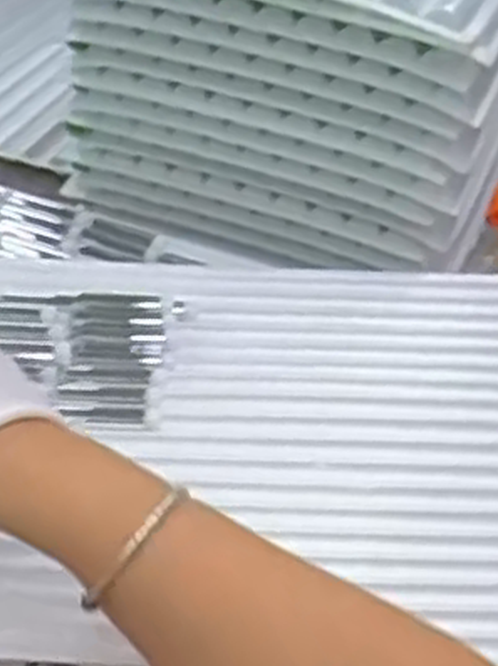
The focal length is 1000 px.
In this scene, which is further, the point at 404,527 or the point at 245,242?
the point at 245,242

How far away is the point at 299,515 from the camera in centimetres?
52.4

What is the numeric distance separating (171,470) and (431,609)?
15.5cm

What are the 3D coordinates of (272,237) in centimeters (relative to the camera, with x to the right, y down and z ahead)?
(1.8, -7.5, 79.1)

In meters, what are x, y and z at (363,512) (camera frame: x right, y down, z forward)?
(0.060, 0.095, 0.527)

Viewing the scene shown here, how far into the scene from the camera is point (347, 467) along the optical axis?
0.55 meters

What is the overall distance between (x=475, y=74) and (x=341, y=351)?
0.653 ft

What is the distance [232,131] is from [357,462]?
30.3 centimetres

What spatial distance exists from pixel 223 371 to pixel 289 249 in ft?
0.69

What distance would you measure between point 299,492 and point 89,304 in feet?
0.62

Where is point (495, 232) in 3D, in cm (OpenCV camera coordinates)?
(23.9, -9.7, 97.4)

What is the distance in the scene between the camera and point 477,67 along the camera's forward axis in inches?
25.52

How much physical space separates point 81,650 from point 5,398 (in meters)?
0.12

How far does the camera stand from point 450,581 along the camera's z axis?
493 mm

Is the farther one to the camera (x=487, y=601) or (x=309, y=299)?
(x=309, y=299)

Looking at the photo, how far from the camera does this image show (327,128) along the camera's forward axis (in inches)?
28.62

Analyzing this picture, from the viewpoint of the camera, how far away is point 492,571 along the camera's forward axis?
499 mm

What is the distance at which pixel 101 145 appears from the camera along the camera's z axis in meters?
0.81

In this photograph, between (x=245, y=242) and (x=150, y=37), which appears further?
(x=245, y=242)

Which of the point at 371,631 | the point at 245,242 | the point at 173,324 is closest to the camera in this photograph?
the point at 371,631

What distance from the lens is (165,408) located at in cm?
57.6

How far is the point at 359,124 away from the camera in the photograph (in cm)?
71.6

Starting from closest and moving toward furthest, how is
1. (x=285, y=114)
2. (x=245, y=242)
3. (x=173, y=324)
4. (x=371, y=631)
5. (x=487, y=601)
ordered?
1. (x=371, y=631)
2. (x=487, y=601)
3. (x=173, y=324)
4. (x=285, y=114)
5. (x=245, y=242)
